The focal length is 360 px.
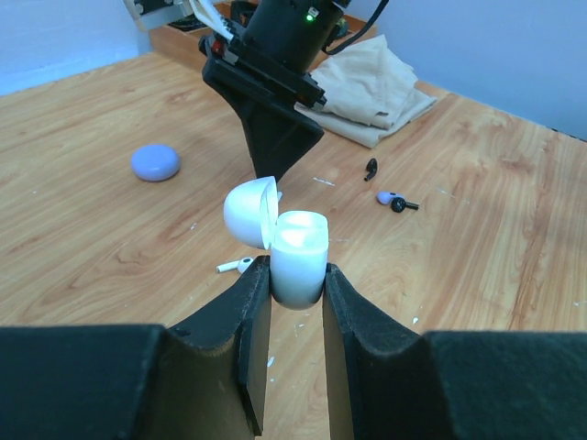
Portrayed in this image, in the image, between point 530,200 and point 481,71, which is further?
point 481,71

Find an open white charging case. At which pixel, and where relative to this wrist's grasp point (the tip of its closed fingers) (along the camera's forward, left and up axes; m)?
(299,258), offset (-0.032, -0.001, 0.007)

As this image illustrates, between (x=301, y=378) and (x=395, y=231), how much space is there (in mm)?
183

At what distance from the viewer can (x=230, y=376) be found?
0.211ft

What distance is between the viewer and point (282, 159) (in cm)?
31.1

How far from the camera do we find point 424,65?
0.724 meters

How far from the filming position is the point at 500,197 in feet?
1.420

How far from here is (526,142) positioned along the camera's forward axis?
1.771ft

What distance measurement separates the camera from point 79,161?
0.390 m

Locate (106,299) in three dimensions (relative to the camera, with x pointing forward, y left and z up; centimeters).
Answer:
(28.0, 15.2, -6.0)

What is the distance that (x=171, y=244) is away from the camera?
325 millimetres

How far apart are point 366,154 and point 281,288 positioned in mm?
371

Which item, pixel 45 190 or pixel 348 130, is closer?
pixel 45 190

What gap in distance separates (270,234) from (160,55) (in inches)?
23.65

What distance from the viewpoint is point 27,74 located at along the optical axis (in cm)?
50.3

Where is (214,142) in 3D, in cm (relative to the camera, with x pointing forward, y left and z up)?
(44.4, 10.5, 10.0)

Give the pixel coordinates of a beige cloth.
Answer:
[367, 87]

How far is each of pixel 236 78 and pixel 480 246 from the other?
0.952ft
